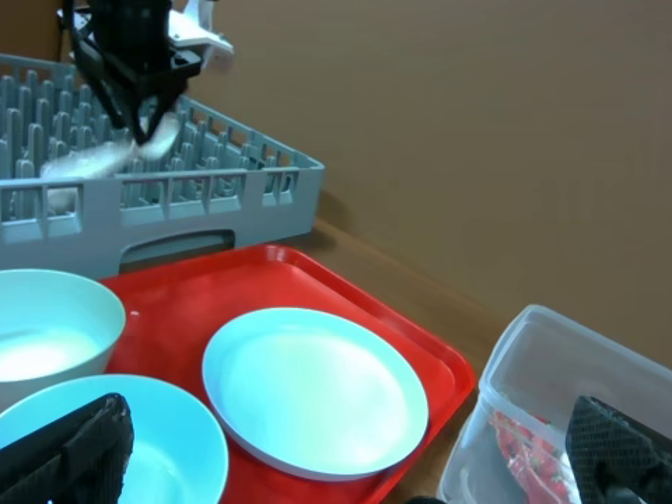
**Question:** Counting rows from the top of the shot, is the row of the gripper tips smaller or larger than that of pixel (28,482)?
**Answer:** smaller

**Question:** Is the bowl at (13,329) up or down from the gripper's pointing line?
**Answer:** down

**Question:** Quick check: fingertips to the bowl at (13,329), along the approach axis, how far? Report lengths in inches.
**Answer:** 8.0

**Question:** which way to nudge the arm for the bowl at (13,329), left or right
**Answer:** left

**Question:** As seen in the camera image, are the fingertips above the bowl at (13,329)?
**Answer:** no

